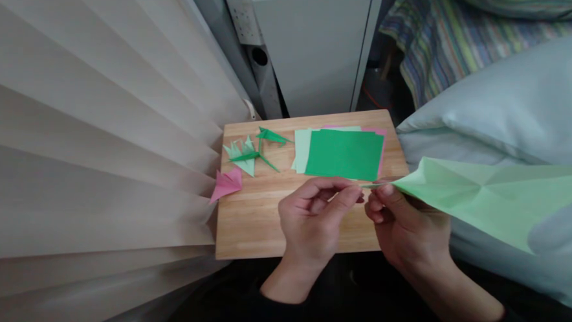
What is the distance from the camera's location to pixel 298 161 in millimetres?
452

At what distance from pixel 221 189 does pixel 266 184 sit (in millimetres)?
92

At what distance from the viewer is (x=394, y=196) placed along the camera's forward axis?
172mm

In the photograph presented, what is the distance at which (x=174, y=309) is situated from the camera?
0.301m

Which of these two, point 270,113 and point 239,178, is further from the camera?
point 270,113

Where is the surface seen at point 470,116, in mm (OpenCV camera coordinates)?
(285, -92, 302)

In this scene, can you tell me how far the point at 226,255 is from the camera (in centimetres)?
37.6

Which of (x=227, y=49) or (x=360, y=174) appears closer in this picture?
(x=360, y=174)

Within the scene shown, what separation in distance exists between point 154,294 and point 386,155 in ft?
1.595

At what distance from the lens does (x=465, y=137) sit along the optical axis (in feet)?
1.147

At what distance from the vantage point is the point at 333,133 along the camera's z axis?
472 millimetres

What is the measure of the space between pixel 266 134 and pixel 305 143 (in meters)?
0.088

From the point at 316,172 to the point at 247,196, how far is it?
16.2 centimetres

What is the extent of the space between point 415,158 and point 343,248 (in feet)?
0.909

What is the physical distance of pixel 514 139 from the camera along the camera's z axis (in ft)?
0.859

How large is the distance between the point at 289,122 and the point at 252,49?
1.337ft

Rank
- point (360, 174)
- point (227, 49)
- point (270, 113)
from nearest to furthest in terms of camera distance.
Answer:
point (360, 174)
point (227, 49)
point (270, 113)

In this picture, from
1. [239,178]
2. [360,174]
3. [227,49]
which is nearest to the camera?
[360,174]

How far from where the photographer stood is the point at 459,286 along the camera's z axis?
0.480 ft

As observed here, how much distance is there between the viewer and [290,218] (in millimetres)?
190

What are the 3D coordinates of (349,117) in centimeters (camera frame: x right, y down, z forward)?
(15.0, -13.4, 49.1)

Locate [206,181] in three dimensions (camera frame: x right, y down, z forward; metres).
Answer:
(-0.170, 0.062, 0.463)

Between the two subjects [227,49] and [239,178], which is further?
[227,49]
